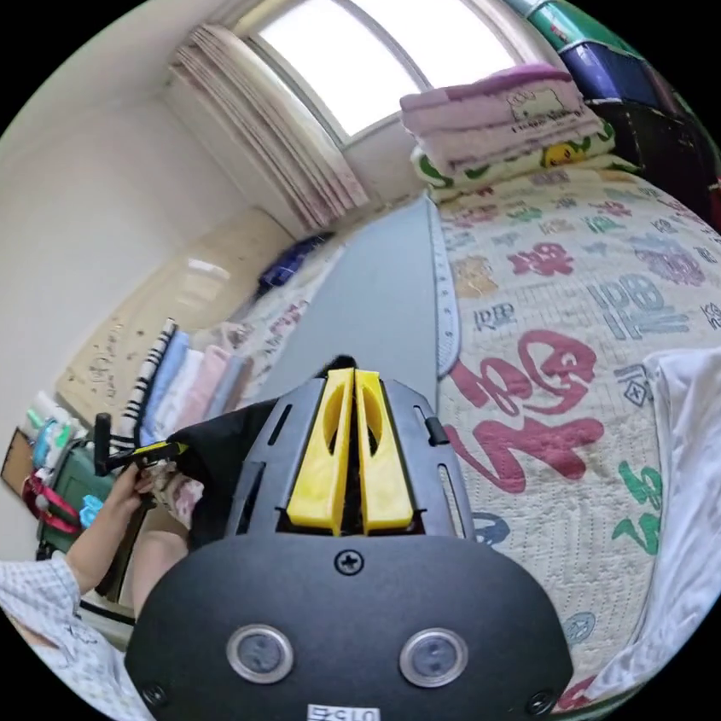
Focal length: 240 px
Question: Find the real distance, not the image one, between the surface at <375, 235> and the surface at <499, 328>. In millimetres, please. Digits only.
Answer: 1319

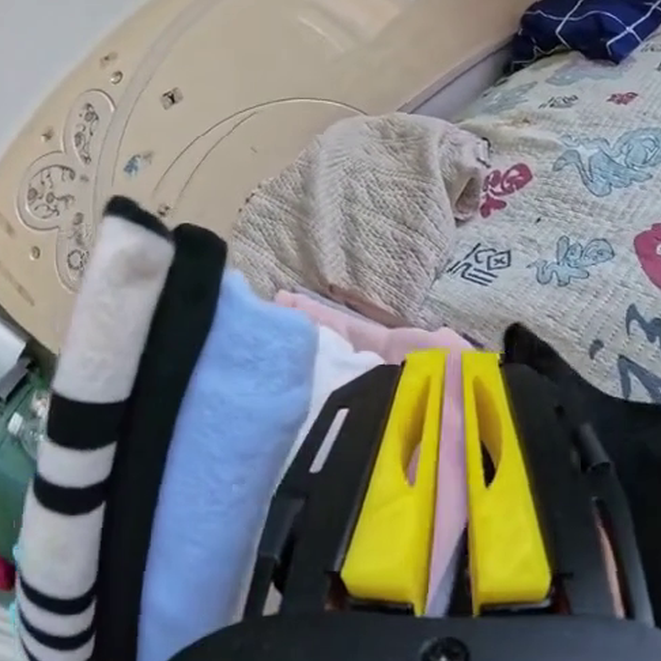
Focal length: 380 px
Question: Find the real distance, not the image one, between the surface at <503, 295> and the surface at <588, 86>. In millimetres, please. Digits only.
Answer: 737

